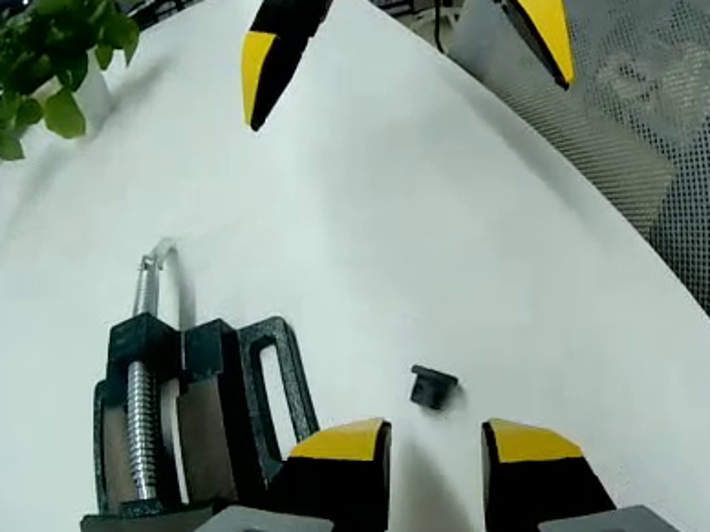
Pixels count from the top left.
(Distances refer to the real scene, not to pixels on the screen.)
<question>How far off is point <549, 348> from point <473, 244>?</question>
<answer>6.9 centimetres</answer>
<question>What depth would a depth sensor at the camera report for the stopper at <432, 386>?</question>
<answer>14.2 centimetres</answer>
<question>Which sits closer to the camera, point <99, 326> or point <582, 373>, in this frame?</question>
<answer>Point <582, 373></answer>
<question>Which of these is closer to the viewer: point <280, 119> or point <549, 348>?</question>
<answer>Point <549, 348></answer>
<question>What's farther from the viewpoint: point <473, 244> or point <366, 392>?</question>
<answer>Point <473, 244></answer>
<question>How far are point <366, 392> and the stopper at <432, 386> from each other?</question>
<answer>3.2 centimetres</answer>
